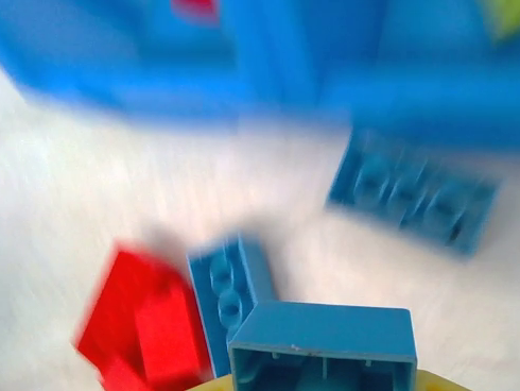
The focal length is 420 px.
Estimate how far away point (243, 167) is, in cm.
22.4
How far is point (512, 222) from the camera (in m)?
0.174
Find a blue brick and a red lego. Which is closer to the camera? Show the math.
Blue brick: at (325, 373), depth: about 7.2 cm
Red lego: at (167, 320), depth: about 19.5 cm
Depths: 7.2 < 19.5
Answer: blue brick
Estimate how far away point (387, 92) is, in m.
0.141
